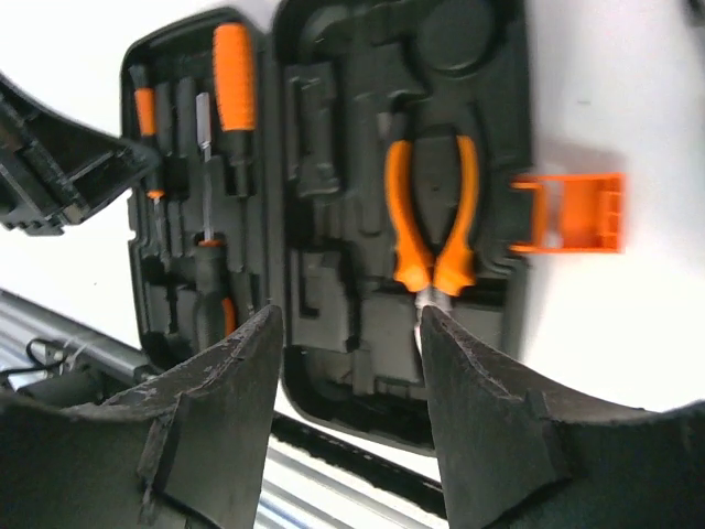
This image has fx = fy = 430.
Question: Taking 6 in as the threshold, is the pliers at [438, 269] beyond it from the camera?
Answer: yes

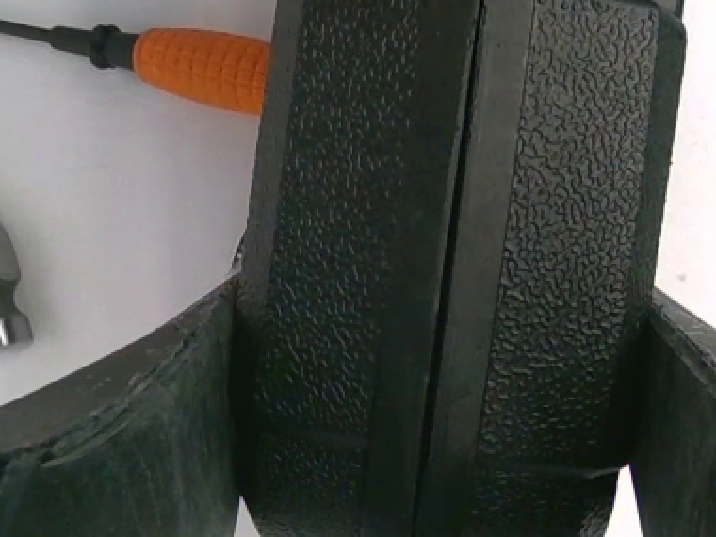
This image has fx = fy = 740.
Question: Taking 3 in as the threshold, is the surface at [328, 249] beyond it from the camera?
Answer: yes

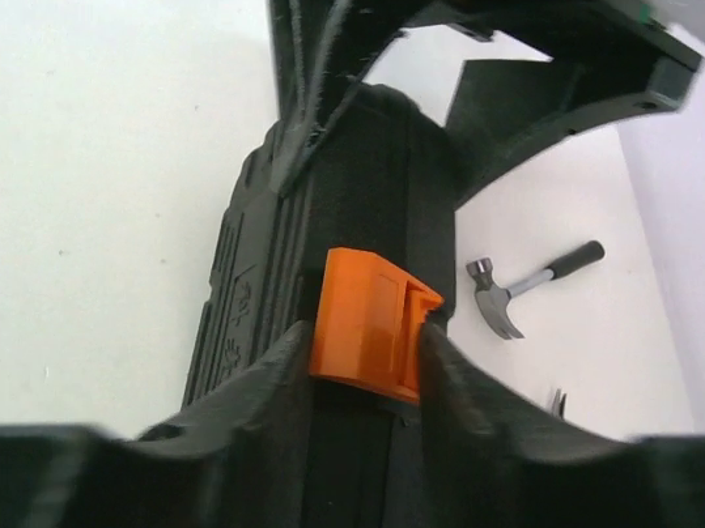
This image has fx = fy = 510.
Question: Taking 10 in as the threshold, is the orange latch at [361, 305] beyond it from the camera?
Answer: no

